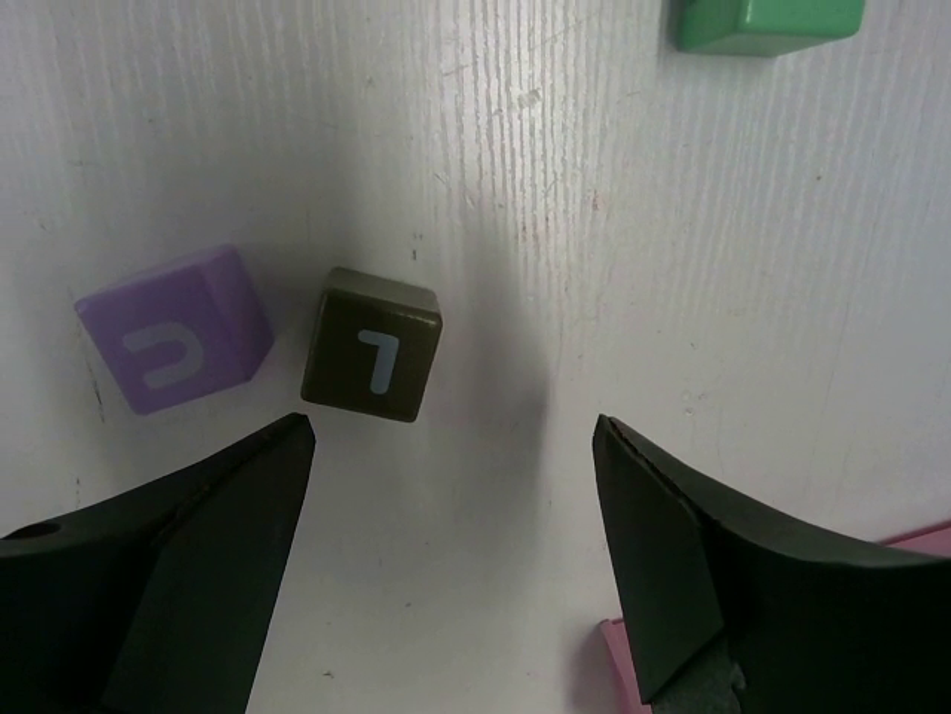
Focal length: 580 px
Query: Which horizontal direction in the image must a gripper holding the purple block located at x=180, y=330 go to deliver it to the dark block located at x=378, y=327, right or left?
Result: right
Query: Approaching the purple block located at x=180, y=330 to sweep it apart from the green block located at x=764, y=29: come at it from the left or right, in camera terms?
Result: right
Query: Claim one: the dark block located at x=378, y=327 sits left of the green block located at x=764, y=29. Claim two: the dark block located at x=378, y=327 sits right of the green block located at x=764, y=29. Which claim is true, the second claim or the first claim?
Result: the first claim
